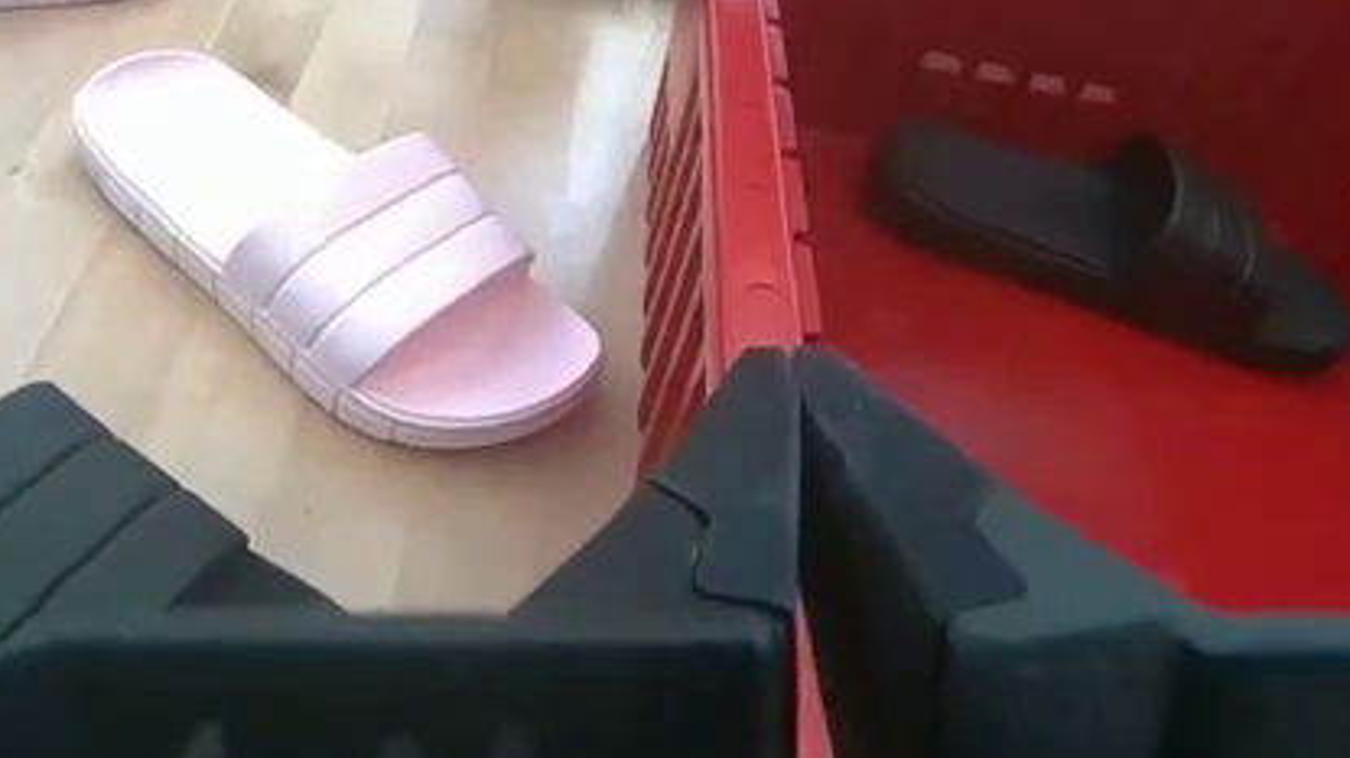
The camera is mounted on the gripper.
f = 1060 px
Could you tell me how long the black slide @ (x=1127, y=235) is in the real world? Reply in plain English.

I'd guess 26.0 cm.

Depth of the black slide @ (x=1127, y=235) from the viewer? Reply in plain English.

The depth is 54.9 cm.

